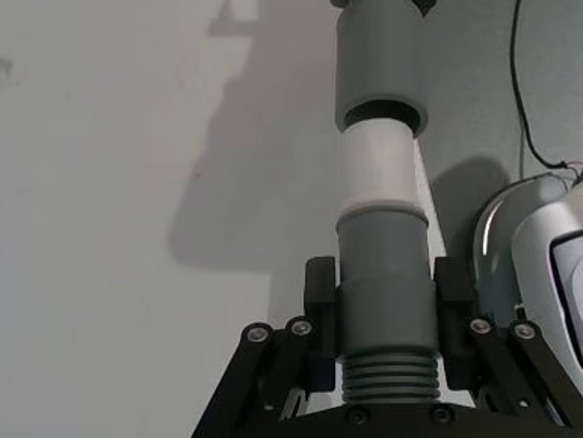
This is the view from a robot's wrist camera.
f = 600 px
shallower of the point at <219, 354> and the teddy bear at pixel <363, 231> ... not in this picture
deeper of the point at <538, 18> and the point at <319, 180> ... the point at <538, 18>
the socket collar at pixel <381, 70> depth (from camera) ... 17.9 cm
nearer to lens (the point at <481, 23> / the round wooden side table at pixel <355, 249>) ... no round wooden side table visible
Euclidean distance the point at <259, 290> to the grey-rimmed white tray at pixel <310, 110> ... no grey-rimmed white tray in this image
